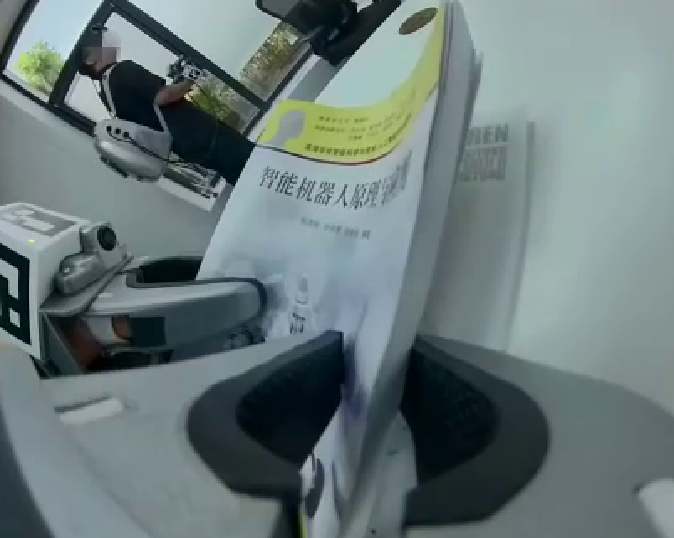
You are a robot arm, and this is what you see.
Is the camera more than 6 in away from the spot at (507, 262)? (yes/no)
No.
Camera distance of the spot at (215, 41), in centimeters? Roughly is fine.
132
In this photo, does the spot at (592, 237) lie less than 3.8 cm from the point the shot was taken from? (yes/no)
No.
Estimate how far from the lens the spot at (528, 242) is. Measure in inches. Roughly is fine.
4
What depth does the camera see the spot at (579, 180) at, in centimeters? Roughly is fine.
9
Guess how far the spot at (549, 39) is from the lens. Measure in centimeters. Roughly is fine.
10
